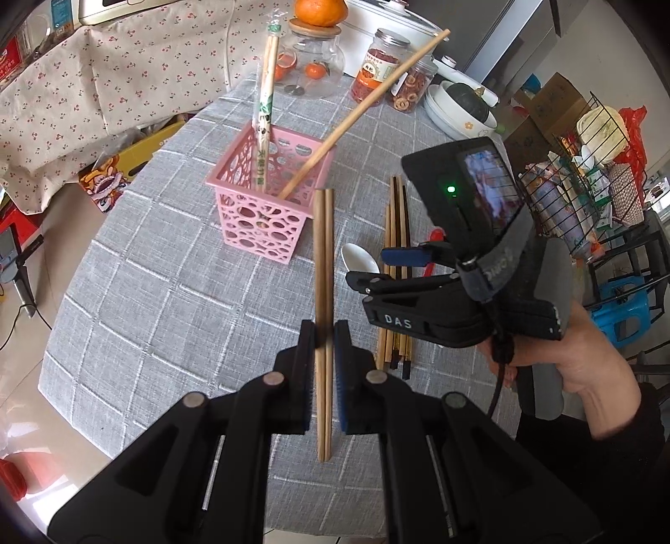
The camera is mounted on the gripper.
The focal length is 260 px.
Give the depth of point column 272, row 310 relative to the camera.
233 millimetres
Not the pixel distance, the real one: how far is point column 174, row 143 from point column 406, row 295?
324 millimetres
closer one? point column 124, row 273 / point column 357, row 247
Point column 124, row 273
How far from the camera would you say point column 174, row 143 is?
269 millimetres
